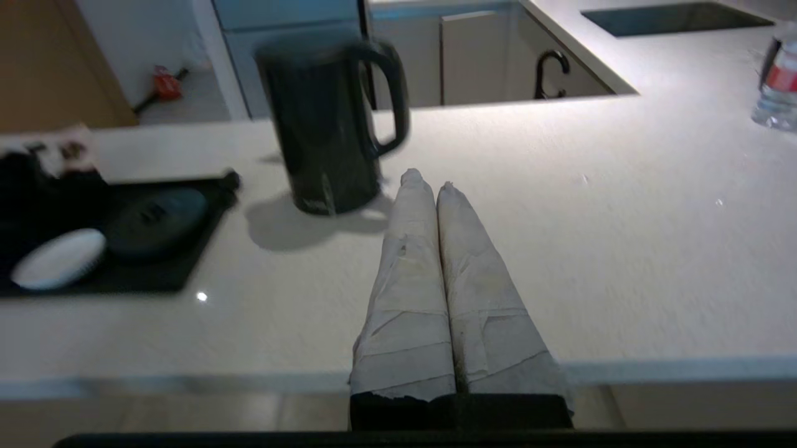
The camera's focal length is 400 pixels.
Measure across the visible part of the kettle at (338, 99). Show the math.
Physical size: about 23.2 cm
Edge pixels: (320, 33), (366, 203)
Size in pixels = sqrt((366 - 320)^2 + (203 - 33)^2) = 176 px
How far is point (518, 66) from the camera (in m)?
1.816
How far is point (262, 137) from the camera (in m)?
0.794
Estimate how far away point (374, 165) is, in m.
0.581
